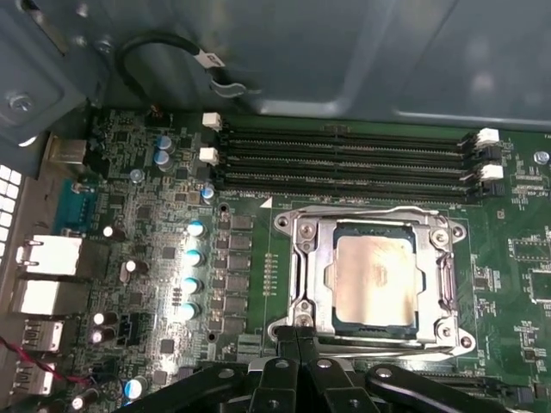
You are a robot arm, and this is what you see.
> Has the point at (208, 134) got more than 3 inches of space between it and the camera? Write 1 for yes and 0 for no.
1
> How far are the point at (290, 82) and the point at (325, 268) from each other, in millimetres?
96
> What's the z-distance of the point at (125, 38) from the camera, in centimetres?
14.6
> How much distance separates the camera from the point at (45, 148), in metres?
0.161
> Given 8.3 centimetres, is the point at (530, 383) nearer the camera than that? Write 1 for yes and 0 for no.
0
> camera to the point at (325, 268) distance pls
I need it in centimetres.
17.1
